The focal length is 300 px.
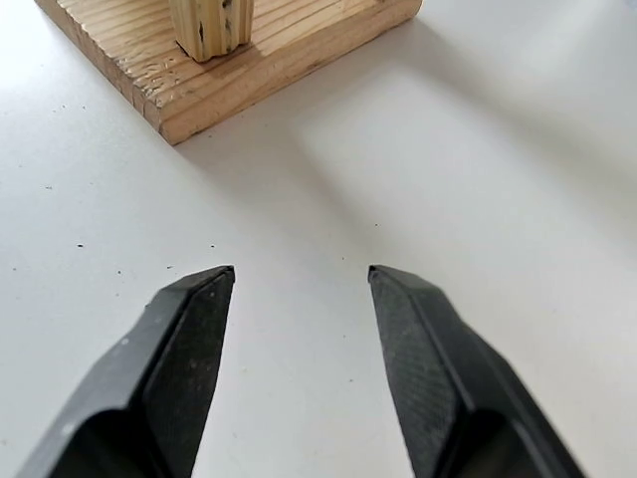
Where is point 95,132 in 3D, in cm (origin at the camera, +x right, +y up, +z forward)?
(-11.5, 6.5, 16.0)

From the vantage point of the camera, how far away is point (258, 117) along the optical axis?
180 mm

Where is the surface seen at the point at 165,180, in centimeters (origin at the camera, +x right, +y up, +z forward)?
(-7.6, 3.9, 15.5)

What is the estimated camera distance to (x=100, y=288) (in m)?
0.132

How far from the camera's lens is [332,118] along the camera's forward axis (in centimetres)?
18.8

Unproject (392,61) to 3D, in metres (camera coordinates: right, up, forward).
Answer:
(0.057, 0.140, 0.217)

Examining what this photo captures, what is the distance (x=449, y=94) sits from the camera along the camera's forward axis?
0.698ft

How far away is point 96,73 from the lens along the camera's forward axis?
0.175 metres

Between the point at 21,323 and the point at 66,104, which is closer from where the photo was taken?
the point at 21,323

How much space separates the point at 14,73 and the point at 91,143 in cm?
7.4

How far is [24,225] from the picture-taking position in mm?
137

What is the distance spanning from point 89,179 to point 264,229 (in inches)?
3.52

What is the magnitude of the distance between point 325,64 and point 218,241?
0.150m

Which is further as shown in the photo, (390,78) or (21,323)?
(390,78)

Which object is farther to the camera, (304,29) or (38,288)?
(304,29)

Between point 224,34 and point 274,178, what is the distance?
83mm

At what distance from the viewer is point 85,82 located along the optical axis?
0.172m

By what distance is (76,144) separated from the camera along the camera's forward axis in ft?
0.511

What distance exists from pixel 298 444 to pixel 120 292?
9.8 centimetres

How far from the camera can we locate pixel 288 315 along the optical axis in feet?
0.452

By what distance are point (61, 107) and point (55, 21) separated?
74 mm
